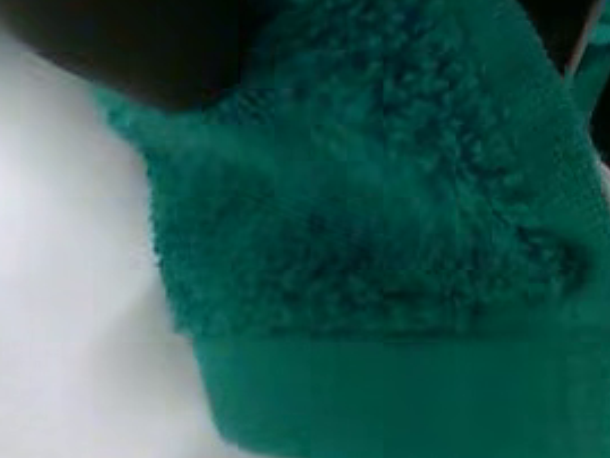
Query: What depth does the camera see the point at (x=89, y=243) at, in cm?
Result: 18
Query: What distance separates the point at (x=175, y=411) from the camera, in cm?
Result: 16
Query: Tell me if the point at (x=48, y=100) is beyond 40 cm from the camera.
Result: no
